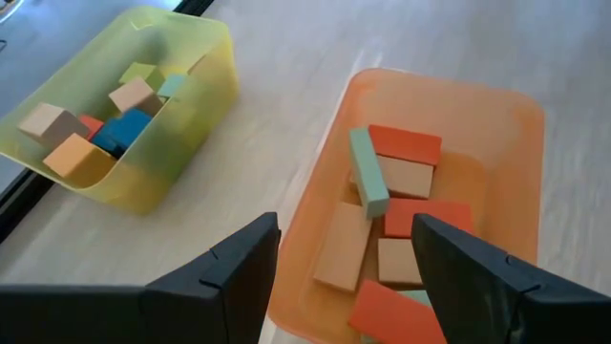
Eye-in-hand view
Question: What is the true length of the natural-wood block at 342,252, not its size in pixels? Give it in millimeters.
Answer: 59 mm.

